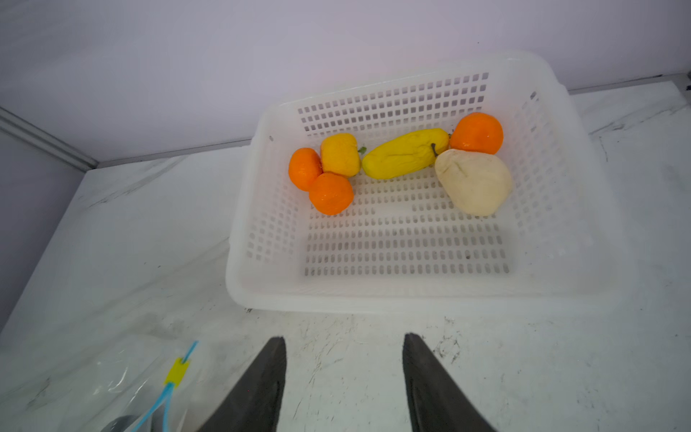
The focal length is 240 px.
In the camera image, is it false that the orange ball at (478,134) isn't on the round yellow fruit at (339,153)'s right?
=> Yes
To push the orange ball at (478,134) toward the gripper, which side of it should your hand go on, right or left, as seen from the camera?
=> Right
